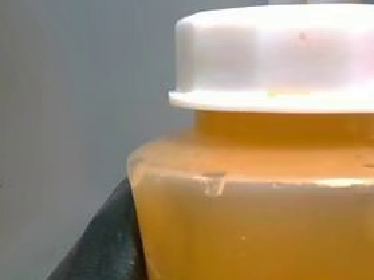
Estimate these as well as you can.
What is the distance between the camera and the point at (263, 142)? 6 cm
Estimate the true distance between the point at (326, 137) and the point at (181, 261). 2 cm
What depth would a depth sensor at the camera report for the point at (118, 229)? 7 cm
